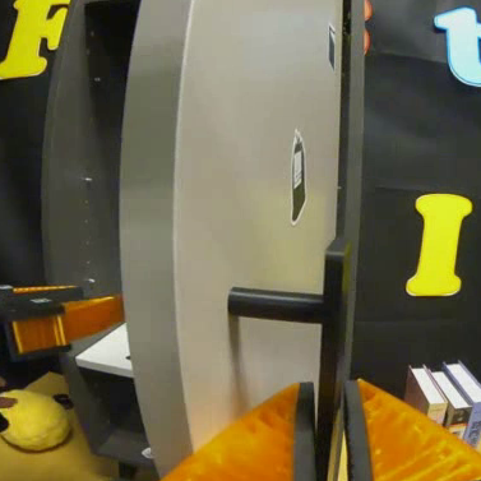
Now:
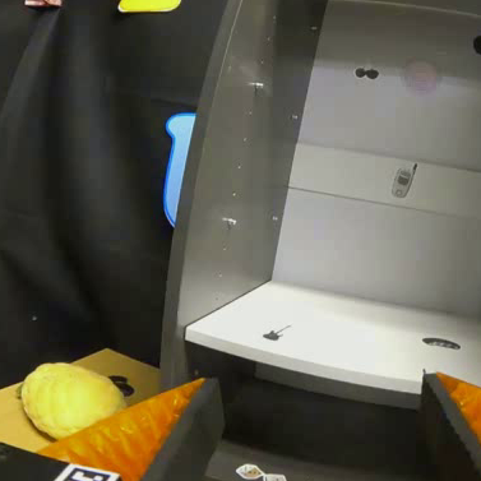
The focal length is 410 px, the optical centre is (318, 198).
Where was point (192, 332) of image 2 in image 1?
[80, 360]
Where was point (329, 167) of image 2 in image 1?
hidden
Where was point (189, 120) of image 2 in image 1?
hidden
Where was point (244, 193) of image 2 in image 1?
[98, 256]
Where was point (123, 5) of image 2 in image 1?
out of view
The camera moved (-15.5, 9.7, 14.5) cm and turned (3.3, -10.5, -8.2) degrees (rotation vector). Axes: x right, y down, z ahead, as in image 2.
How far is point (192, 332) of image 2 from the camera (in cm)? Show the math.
Match in image 1: (80, 360)
Lens distortion: too large to triangulate
Depth ≈ 34.8 cm
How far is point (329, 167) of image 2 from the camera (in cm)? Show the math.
Match in image 1: hidden, so can't triangulate
Depth ≈ 60.9 cm
